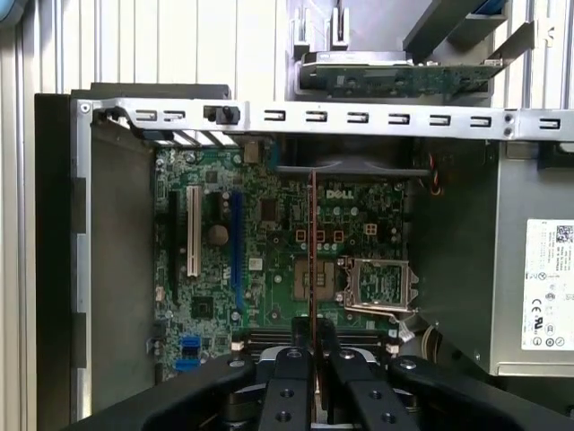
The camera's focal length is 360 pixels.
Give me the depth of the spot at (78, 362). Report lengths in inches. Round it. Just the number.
8

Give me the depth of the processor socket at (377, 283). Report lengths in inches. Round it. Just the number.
14

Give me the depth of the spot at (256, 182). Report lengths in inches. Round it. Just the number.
14

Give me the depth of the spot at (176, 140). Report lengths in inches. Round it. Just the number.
13

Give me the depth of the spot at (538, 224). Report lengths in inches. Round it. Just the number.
8

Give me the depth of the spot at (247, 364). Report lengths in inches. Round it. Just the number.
4

